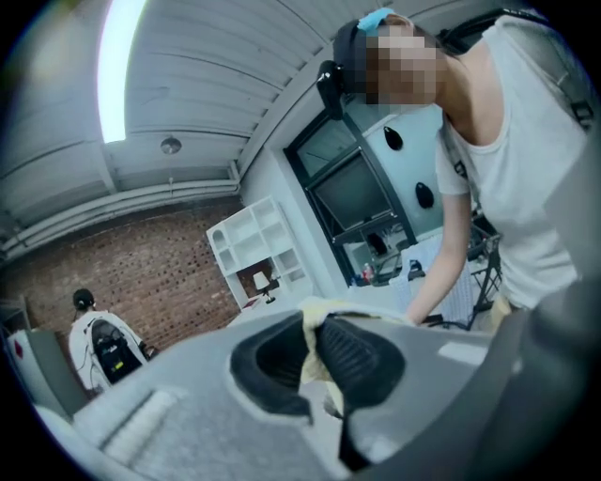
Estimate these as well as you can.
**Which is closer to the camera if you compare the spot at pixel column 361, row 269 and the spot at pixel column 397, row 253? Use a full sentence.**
Between the spot at pixel column 361, row 269 and the spot at pixel column 397, row 253, the lens is nearest to the spot at pixel column 397, row 253.

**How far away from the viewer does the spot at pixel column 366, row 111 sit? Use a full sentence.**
From the viewpoint of this photo, the spot at pixel column 366, row 111 is 1.11 meters away.

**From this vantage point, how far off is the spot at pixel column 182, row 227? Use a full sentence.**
By my estimate, the spot at pixel column 182, row 227 is 1.54 meters from the camera.

